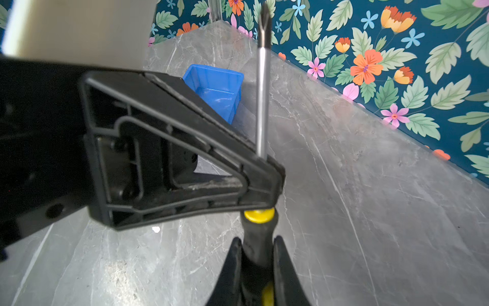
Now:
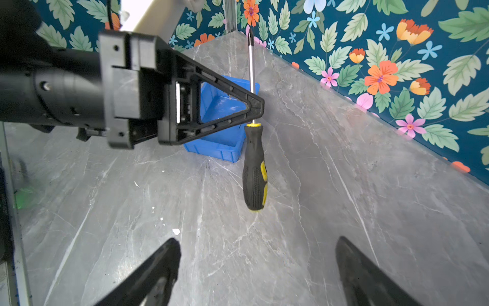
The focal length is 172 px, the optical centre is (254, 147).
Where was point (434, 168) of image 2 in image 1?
[416, 156]
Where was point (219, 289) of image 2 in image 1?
[202, 286]
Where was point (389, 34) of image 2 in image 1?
[373, 21]
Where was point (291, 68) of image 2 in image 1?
[277, 58]
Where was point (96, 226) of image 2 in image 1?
[68, 228]
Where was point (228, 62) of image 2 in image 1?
[212, 52]
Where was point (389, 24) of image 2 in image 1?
[373, 11]
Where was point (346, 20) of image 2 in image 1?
[331, 8]
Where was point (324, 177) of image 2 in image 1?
[310, 168]
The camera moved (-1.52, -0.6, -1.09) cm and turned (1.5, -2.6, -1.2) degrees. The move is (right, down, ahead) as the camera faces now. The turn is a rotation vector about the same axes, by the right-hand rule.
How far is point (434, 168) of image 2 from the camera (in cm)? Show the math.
Same point in image 1: (416, 156)
Lens distortion: small
With the camera's turn undone = (416, 156) rotated by (-1.5, 2.6, 1.2) degrees = (431, 165)
Parallax in x = 431 - 434 = -3 px, too small to triangulate
Depth ~ 37.8 cm
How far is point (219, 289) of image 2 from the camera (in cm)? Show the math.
Same point in image 1: (202, 286)
Lens distortion: small, but non-square pixels can throw off triangulation
Depth ~ 25.5 cm
